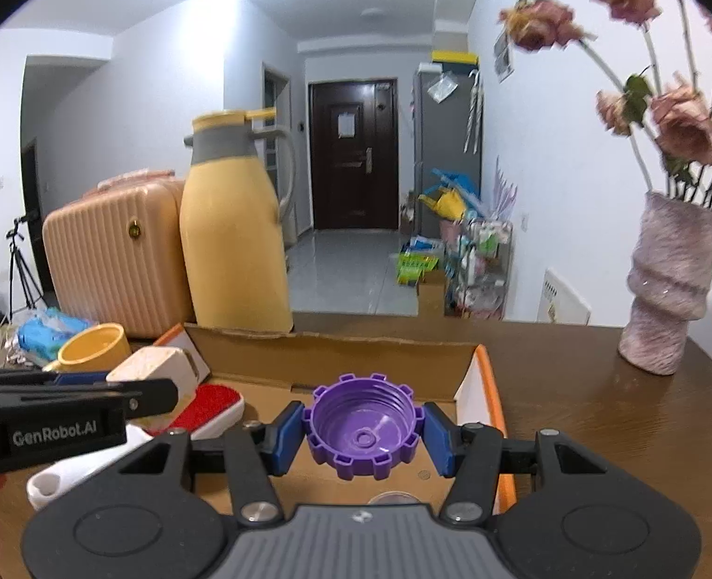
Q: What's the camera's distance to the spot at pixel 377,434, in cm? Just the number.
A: 13.7
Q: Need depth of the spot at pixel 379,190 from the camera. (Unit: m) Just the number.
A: 4.482
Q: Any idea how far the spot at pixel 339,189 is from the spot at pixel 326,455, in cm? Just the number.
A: 466.5
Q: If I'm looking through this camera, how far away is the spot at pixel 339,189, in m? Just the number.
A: 4.560
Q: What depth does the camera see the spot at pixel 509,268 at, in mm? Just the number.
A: 1881
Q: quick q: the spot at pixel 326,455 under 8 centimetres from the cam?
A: no
